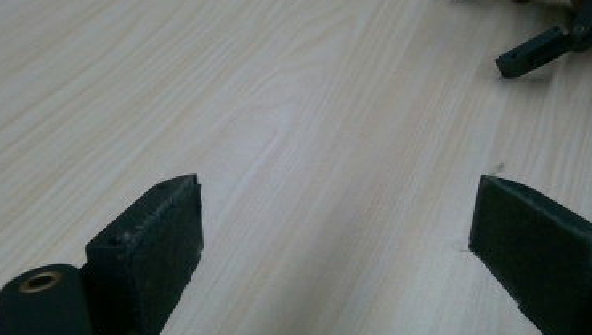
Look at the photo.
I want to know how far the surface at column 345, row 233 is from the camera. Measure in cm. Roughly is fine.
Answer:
Around 19cm
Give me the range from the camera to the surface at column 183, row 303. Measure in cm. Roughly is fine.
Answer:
Around 17cm
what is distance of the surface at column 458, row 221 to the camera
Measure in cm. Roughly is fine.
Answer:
Around 19cm
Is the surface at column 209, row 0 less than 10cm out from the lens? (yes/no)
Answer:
No
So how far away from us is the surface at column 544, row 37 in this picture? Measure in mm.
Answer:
Around 221mm
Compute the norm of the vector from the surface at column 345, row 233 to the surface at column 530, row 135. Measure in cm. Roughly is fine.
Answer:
Around 15cm
